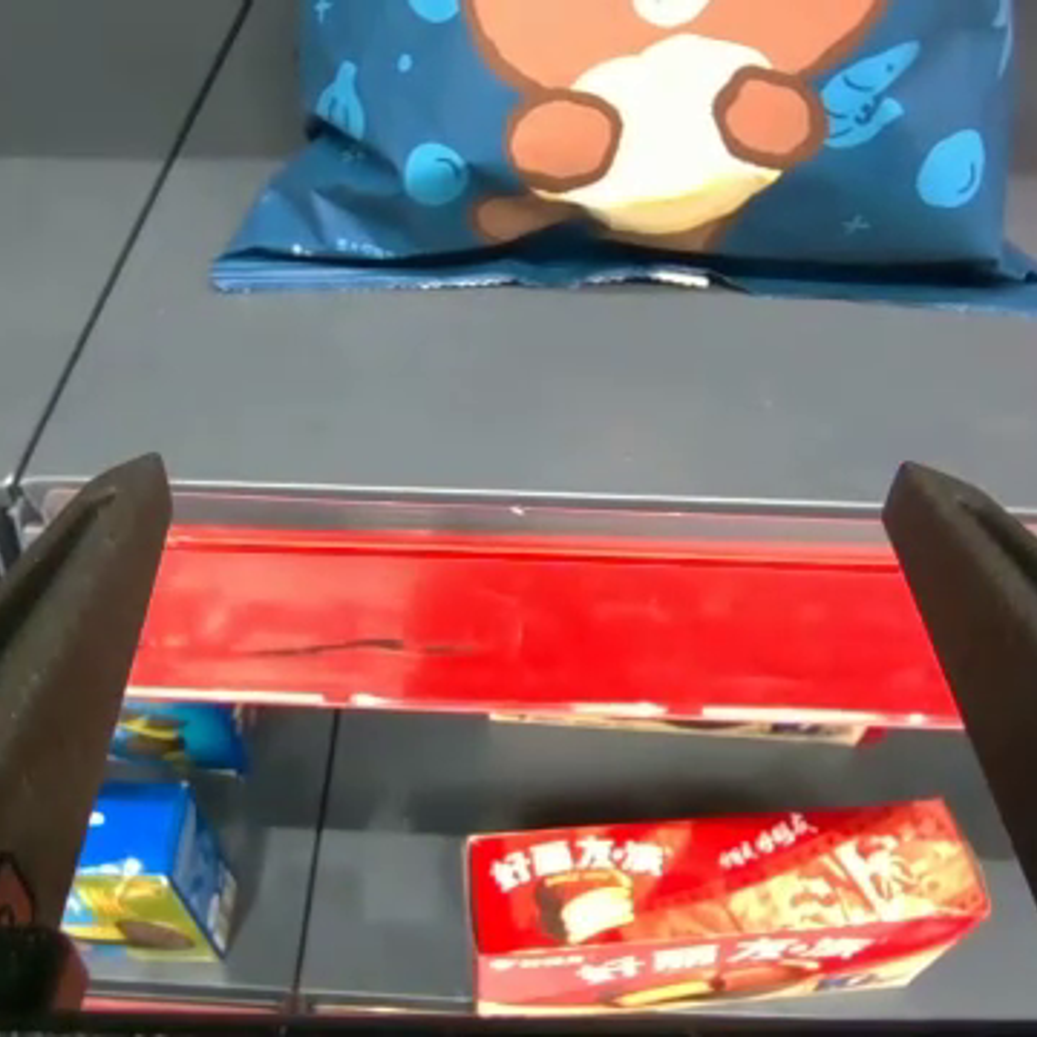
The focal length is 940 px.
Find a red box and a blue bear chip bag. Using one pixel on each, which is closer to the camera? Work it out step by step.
Red box: at (782, 905), depth ≈ 44.6 cm
Blue bear chip bag: at (750, 145), depth ≈ 20.5 cm
Compare the depths: 20.5 < 44.6
Answer: blue bear chip bag
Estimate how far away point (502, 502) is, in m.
0.197
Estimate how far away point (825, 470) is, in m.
0.204
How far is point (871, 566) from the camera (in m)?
0.192
